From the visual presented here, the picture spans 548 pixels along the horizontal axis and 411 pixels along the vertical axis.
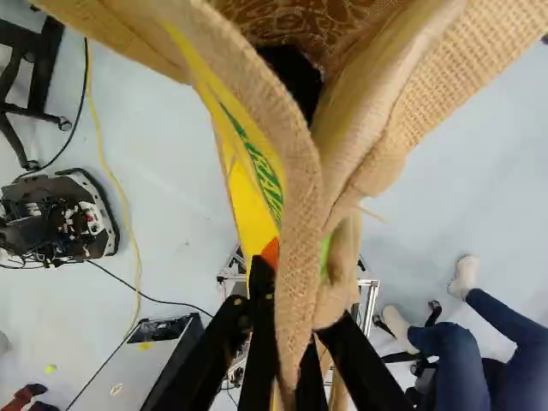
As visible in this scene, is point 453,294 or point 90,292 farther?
point 90,292

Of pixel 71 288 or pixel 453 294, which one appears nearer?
pixel 453 294

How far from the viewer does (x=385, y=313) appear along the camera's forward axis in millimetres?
1373

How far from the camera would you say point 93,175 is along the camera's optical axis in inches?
47.34

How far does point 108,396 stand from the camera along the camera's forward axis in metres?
0.998

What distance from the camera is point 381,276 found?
1.309 metres

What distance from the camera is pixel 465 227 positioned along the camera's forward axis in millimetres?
1181

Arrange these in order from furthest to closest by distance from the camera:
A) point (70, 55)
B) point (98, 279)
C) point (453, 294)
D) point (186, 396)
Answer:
point (98, 279), point (453, 294), point (70, 55), point (186, 396)

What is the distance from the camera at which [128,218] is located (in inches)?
50.50

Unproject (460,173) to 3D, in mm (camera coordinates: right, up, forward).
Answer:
(950, 216, 1079)

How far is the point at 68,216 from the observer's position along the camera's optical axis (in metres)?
1.099

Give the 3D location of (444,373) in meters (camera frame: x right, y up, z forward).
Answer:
(0.665, -0.655, 0.814)

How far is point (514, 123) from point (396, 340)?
146.6cm

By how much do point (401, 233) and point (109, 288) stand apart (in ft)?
6.662

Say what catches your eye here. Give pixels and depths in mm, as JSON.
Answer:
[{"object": "pale blue-grey floor", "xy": [167, 163], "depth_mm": 1162}]

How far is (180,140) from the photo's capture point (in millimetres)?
1117

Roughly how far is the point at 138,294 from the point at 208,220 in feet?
2.718

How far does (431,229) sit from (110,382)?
2.005m
